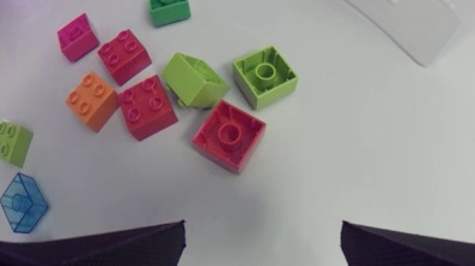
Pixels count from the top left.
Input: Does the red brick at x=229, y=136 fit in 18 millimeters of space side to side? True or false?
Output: false
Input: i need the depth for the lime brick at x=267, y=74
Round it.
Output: 18 centimeters
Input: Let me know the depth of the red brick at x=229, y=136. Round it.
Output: 17 centimeters
